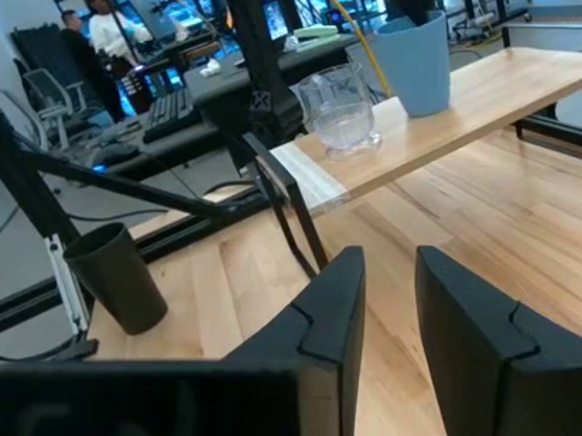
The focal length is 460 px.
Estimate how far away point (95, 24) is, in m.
3.333
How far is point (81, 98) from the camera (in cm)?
326.3
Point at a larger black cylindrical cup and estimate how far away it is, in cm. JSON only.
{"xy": [103, 258], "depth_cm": 52.8}
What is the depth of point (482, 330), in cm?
6.7
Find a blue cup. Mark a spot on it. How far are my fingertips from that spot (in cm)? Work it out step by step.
Where the fingertips would meet: at (397, 262), depth ≈ 10.9 cm
Blue cup: at (407, 45), depth ≈ 47.8 cm
Forward = object depth - fingertip depth = 47.8 - 10.9 = 36.9 cm
Right of the fingertips ≈ 4.7 cm
Down from the fingertips ≈ -16.3 cm
Distance = sqrt(forward^2 + right^2 + down^2) = sqrt(36.9^2 + 4.7^2 + (-16.3)^2) = 40.6 cm
